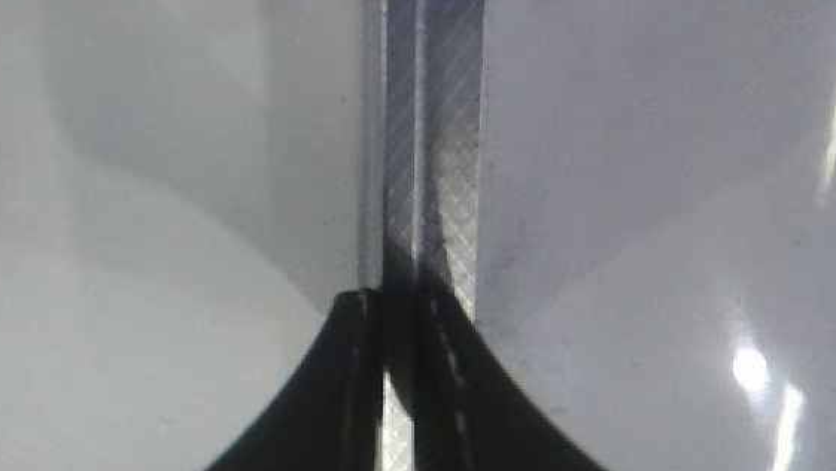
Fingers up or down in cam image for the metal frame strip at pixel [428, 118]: up
